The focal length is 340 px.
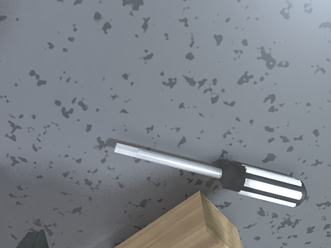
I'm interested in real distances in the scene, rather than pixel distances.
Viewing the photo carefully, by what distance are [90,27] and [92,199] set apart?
8.5cm

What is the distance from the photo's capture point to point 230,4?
0.129 metres

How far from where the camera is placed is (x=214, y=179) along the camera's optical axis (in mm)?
166

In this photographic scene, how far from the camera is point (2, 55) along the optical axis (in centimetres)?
13.7

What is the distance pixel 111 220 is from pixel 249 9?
0.400 feet

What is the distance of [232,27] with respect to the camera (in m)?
0.133

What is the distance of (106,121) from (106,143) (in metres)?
0.011

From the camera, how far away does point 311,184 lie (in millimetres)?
169

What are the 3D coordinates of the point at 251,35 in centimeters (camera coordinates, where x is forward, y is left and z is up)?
(13.5, -3.5, 3.6)

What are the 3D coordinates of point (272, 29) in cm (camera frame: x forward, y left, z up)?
(13.4, -4.3, 3.8)

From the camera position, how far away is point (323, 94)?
0.147 metres

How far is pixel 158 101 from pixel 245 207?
74mm

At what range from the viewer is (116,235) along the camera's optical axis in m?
0.181

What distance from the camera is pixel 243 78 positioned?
143 millimetres

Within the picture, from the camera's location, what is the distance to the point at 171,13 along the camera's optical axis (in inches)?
5.13

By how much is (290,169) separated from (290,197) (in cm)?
1.5

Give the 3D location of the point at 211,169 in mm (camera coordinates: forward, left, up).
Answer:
(154, -21, -21)
